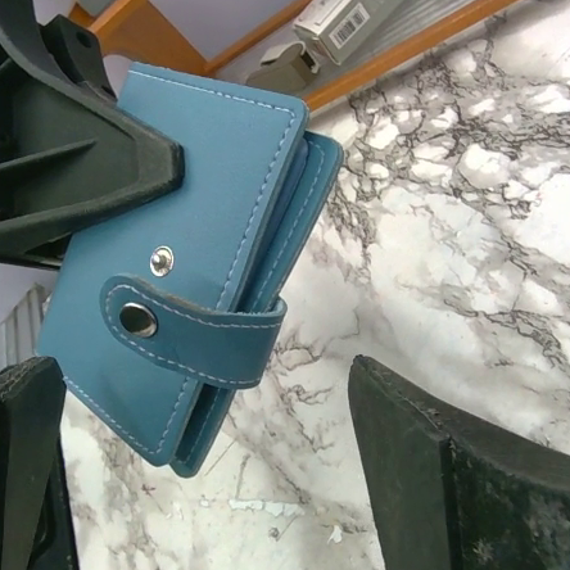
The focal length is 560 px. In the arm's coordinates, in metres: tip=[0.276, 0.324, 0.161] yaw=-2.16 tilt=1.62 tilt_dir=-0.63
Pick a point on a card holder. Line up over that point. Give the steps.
Card holder: at (161, 326)
Where the gripper would land: (203, 367)
Gap right in the picture: about 0.002 m
Gap up in the picture: about 0.002 m
Picture right, in the arm's axes = (cos(yaw), sin(yaw)) = (cos(-2.16), sin(-2.16)) = (-0.556, -0.831)
Picture up, in the arm's axes = (-sin(yaw), cos(yaw)) = (0.831, -0.556)
Move = gap right * picture right + gap up * picture up = 0.002 * (-0.556, -0.831) + 0.002 * (0.831, -0.556) = (0.001, -0.003) m
Target = tip + move = (0.276, 0.324) + (0.001, -0.003) = (0.277, 0.321) m
Distance to move = sqrt(0.001^2 + (-0.003)^2) = 0.003 m
Lined up before the move (within 0.02 m)? 0.003 < 0.02, so yes
